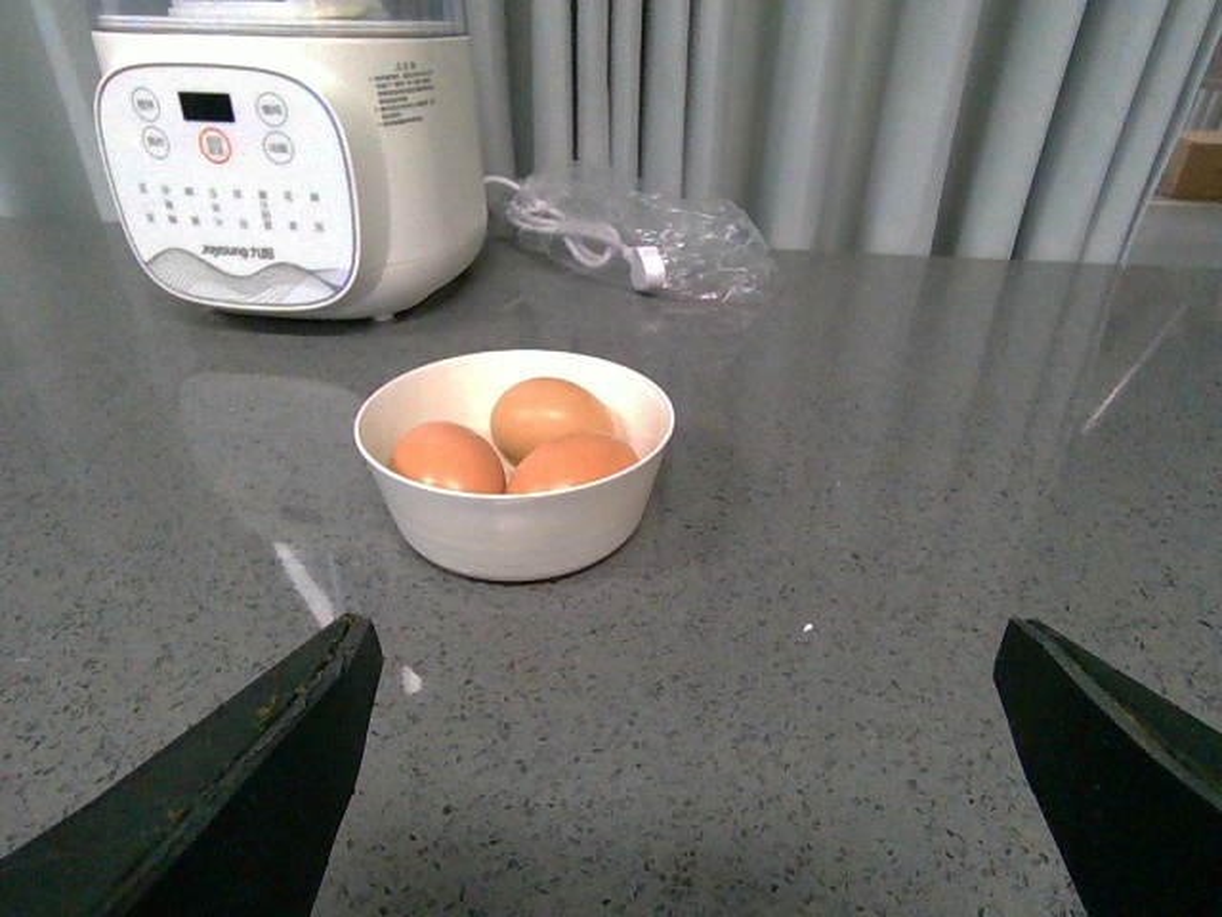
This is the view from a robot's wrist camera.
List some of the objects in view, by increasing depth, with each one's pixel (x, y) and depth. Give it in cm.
- white bowl: [547, 535]; 25.2 cm
- brown egg: [568, 461]; 26.3 cm
- brown egg: [442, 453]; 26.8 cm
- brown egg: [531, 413]; 30.4 cm
- white power cord: [594, 245]; 60.1 cm
- clear plastic bag: [585, 222]; 61.4 cm

